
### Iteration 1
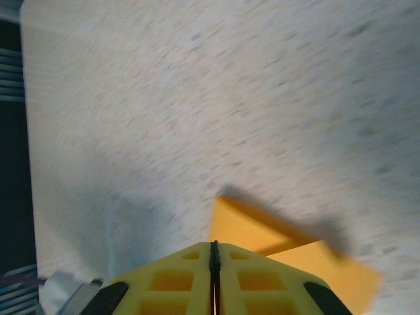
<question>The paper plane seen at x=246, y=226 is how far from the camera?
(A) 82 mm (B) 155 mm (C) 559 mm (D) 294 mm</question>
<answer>B</answer>

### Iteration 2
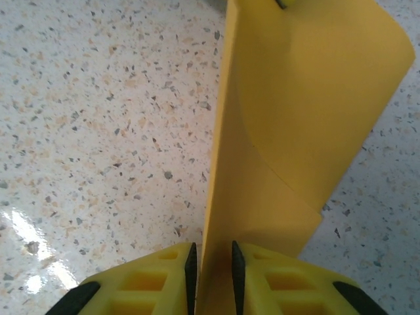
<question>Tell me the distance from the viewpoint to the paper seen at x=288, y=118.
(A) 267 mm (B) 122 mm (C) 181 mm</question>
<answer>B</answer>
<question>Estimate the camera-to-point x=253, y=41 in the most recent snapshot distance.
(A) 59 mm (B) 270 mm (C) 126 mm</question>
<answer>C</answer>
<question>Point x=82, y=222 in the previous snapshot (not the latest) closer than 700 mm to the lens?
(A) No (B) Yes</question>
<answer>B</answer>
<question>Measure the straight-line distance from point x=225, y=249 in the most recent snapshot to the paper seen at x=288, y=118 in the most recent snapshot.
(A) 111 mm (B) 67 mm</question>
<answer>B</answer>
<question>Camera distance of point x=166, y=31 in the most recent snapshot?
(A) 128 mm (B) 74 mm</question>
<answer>A</answer>
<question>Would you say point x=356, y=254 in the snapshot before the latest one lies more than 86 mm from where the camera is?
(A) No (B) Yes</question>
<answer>B</answer>
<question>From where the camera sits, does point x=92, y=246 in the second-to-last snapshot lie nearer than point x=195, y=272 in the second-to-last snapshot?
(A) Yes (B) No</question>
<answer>B</answer>
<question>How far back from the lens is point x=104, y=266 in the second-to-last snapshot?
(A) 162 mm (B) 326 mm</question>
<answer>B</answer>
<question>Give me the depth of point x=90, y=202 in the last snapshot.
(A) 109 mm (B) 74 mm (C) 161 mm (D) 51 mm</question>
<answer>A</answer>
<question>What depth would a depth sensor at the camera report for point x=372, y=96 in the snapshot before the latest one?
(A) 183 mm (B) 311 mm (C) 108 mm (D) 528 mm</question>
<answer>C</answer>
